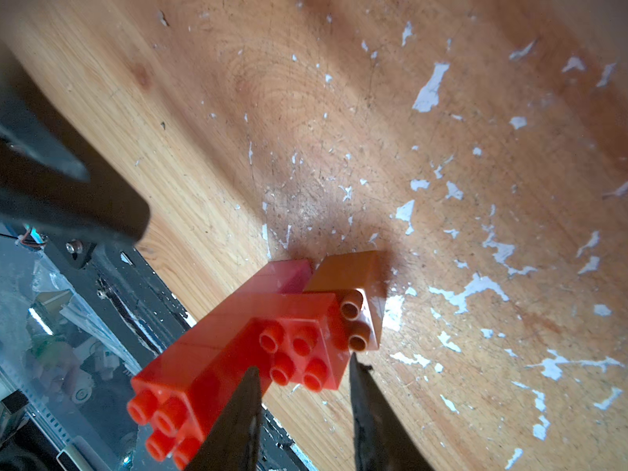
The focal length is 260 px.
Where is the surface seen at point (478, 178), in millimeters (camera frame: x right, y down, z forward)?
(74, -24, 122)

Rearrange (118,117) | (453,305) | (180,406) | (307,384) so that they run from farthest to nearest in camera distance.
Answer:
(118,117)
(453,305)
(307,384)
(180,406)

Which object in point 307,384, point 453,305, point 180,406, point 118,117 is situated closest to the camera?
point 180,406

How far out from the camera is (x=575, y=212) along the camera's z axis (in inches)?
4.49

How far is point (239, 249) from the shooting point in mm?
182

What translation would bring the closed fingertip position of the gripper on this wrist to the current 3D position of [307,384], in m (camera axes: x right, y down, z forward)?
(0.000, 0.008, 0.013)

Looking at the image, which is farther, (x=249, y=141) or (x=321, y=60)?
(x=249, y=141)

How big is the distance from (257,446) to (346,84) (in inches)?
5.66

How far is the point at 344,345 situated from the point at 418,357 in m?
0.07

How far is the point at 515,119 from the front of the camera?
0.11 meters

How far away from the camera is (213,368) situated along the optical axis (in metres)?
0.10

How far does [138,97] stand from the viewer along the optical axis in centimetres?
17.2

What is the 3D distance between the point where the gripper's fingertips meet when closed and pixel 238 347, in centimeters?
3.0

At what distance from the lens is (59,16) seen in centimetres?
17.3

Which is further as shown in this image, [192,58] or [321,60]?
[192,58]

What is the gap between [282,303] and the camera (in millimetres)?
119

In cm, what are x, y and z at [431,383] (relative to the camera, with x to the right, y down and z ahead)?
(7.1, 8.4, 16.4)

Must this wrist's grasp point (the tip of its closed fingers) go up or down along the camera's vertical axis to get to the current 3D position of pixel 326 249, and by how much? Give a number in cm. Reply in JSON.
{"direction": "up", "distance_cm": 4.1}

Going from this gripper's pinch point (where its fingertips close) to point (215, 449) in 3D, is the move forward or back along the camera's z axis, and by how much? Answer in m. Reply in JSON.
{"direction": "back", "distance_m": 0.033}

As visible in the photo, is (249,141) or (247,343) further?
(249,141)

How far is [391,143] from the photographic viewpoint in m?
0.13

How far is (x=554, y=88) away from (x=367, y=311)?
110 mm

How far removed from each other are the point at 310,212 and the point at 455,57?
9.4cm

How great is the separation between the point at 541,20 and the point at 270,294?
0.15 meters

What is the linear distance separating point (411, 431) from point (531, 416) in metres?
0.07

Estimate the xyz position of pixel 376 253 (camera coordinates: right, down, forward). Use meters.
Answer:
(0.035, 0.009, 0.149)

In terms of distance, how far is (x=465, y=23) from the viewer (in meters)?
0.11
